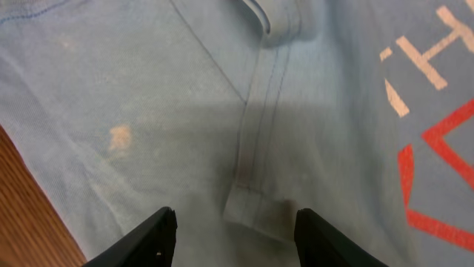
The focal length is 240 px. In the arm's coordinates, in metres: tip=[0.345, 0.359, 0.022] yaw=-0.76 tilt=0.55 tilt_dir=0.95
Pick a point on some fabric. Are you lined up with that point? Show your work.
Fabric: at (234, 111)
Going straight down, the gripper lands at: (239, 208)
Offset right in the picture ≈ -0.003 m
Offset up in the picture ≈ 0.050 m
Picture right, in the arm's axes = (cos(yaw), sin(yaw)) = (cos(-0.76), sin(-0.76)) = (0.725, -0.689)
Picture up, in the arm's axes = (-sin(yaw), cos(yaw)) = (0.689, 0.725)
Move = offset right · picture right + offset up · picture up = -0.003 · (0.725, -0.689) + 0.050 · (0.689, 0.725) = (0.032, 0.038) m
New position = tip + move = (0.345, 0.359) + (0.032, 0.038) = (0.377, 0.397) m
Length of the move = √(0.032² + 0.038²) = 0.050 m
Lined up (within 0.02 m)? 0.050 ≥ 0.02, so no
